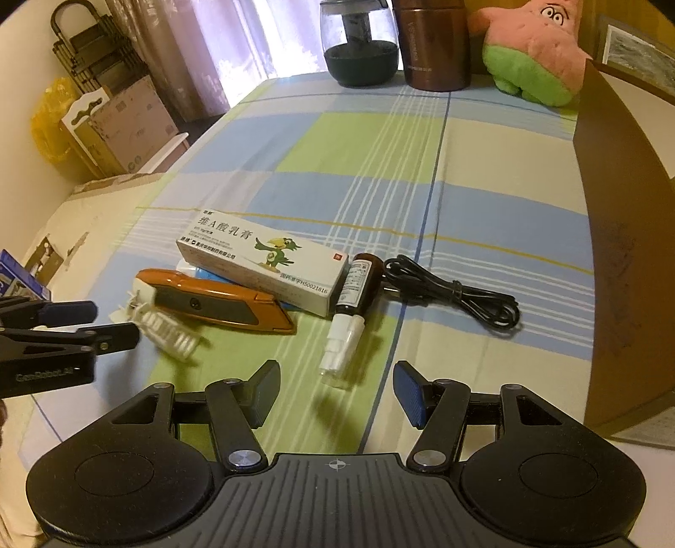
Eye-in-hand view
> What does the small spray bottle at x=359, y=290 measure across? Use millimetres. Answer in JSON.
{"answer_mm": 20}
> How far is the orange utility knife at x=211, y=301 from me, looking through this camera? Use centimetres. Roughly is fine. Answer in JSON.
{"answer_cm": 22}
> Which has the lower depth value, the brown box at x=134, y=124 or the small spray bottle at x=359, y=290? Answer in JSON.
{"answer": "small spray bottle"}
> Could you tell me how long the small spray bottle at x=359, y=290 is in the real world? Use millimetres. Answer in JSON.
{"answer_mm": 91}
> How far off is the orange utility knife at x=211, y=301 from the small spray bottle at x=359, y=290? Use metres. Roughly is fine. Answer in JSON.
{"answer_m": 0.11}
